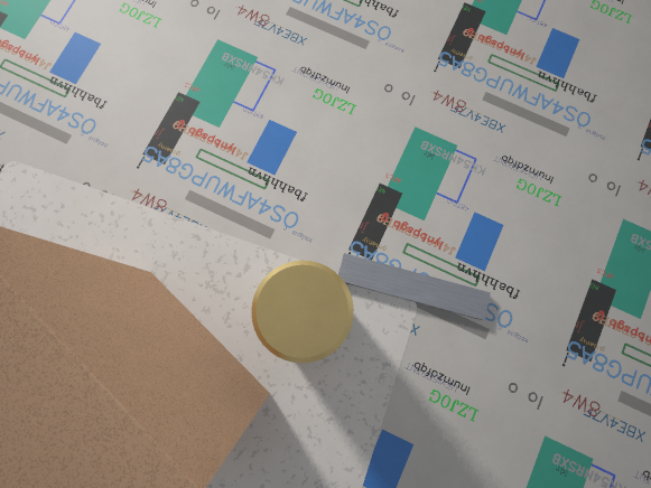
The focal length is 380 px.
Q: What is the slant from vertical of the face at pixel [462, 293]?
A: 90°
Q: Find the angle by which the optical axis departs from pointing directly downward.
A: 12°
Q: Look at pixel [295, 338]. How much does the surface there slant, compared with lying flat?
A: 0°
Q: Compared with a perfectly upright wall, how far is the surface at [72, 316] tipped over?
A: 0°
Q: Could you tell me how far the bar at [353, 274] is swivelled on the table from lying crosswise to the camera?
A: 15°
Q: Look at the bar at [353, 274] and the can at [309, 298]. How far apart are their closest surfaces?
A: 0.8 centimetres
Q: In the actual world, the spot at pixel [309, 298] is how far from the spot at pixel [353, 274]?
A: 11.4 centimetres
